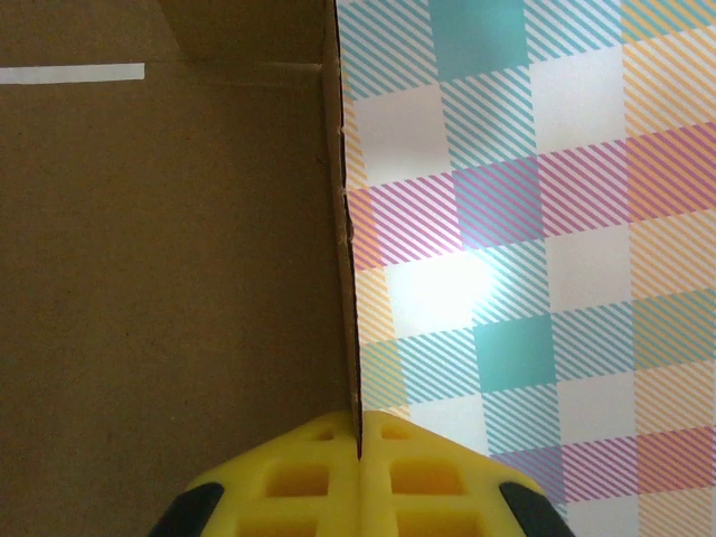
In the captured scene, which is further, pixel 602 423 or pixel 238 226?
pixel 602 423

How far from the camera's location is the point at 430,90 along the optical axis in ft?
1.428

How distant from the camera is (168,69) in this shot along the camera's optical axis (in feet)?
0.367

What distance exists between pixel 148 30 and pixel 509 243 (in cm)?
42.5

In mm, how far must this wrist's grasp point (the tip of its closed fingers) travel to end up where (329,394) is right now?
13

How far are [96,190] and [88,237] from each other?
12mm

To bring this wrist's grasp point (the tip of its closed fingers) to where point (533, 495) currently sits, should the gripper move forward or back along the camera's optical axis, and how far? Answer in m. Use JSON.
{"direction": "back", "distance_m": 0.033}

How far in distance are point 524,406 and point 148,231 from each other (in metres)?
0.520

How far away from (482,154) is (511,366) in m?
0.245

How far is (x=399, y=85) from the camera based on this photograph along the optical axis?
0.435m

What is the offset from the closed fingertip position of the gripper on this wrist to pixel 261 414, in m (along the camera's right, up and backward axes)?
(-0.023, 0.001, -0.010)

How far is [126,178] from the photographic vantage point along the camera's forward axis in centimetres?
11.0

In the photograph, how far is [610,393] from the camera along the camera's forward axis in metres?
0.517

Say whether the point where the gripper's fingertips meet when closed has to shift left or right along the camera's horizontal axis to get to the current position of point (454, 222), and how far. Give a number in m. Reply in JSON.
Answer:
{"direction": "right", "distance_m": 0.107}

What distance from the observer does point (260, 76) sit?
110 mm

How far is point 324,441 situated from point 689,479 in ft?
2.204

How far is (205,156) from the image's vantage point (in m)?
0.110

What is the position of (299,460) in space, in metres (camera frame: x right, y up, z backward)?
(-0.009, -0.031, -0.072)

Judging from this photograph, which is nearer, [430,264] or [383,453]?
[383,453]

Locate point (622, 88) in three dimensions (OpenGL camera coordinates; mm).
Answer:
(265, 178, -427)

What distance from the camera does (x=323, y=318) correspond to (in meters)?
0.104

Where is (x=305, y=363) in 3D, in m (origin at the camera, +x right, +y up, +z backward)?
(-0.011, -0.022, -0.103)

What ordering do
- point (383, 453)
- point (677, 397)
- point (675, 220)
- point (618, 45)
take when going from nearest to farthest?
point (383, 453) → point (618, 45) → point (675, 220) → point (677, 397)

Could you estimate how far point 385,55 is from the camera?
0.428m

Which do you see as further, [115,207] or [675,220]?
[675,220]

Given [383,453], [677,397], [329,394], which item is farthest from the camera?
[677,397]

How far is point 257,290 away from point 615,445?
591 millimetres
